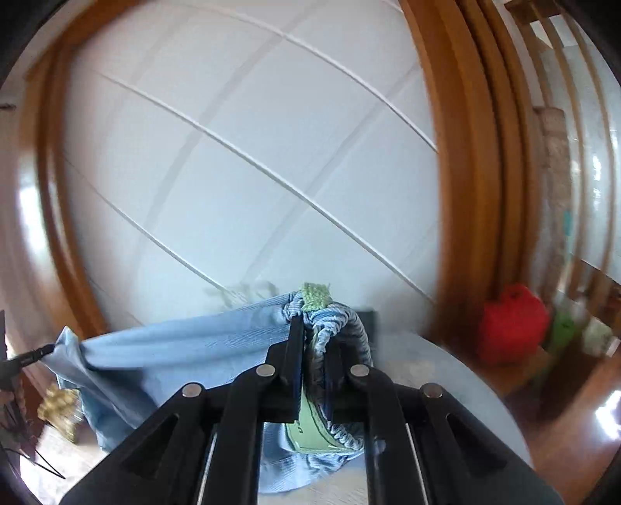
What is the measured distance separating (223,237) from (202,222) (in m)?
0.08

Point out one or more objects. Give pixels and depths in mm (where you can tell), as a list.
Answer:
- red bag [512, 323]: 555 mm
- green label [316, 293]
- garment [186, 350]

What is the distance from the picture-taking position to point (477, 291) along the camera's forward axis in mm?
686

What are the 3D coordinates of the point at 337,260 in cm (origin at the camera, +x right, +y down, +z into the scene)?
(8.6, -1.1, 73.9)

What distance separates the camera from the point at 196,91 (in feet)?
1.65

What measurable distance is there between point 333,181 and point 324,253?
217 mm

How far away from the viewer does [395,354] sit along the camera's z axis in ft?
1.99

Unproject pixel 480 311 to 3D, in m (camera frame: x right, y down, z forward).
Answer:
(0.603, 0.166, 0.683)

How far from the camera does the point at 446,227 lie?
0.64 metres

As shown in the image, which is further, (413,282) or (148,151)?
(413,282)

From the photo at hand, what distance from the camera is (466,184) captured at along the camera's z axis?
1.898 feet

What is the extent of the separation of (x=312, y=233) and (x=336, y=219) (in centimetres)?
8.3

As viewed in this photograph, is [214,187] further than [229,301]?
No

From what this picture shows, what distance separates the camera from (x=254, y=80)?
0.51 metres

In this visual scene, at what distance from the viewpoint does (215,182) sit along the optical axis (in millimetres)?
629

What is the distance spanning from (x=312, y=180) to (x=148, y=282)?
67.9 centimetres

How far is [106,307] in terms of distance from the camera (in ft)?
2.54

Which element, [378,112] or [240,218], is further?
[240,218]
